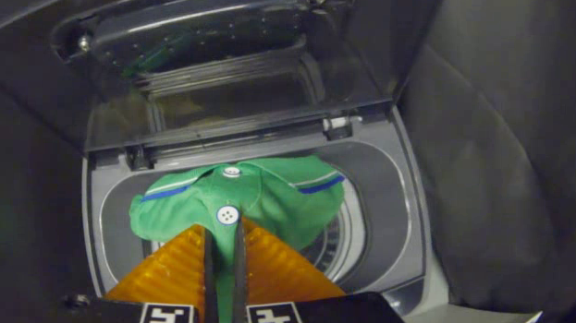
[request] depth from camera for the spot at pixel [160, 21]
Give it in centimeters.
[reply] 15.4
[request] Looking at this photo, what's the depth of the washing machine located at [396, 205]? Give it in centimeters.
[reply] 33.0
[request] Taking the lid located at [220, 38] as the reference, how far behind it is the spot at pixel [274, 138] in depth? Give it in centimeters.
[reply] 15.3
